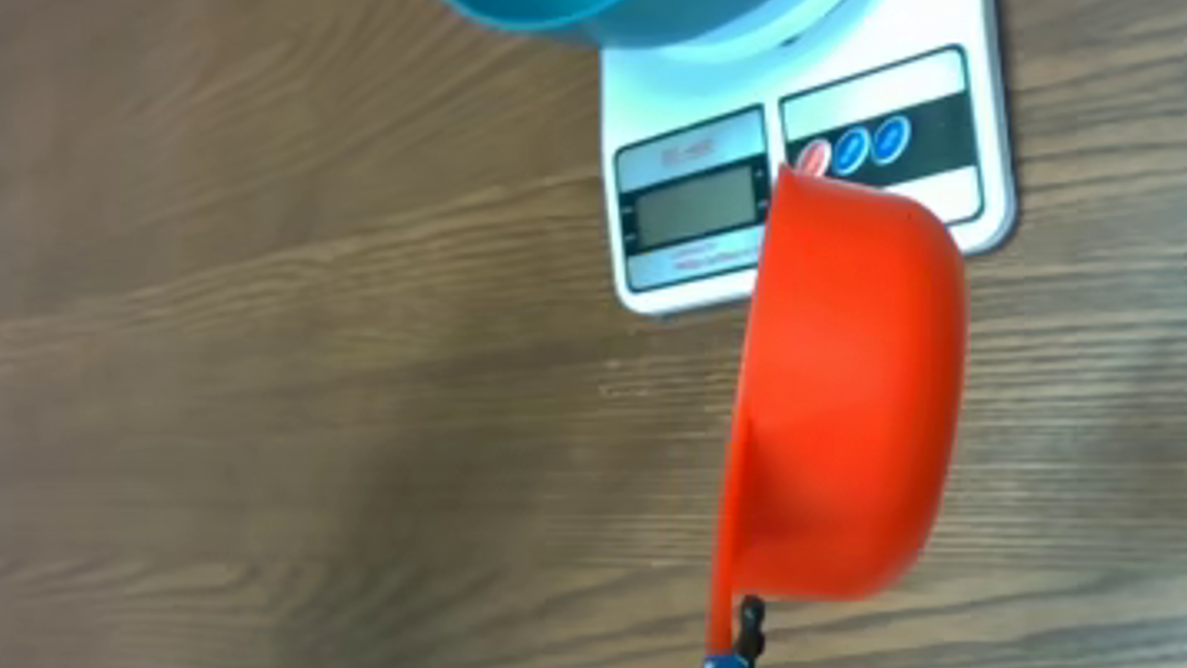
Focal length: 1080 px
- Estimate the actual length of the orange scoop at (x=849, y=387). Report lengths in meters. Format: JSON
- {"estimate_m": 0.055}
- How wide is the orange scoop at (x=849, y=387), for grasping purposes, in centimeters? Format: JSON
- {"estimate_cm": 2.8}
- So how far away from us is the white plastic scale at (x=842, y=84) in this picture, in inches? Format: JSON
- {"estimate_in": 13.9}
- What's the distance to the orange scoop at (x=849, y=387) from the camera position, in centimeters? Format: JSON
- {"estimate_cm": 13.5}
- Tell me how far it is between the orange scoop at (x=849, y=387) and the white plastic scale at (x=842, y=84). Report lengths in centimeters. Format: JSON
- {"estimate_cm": 24.2}
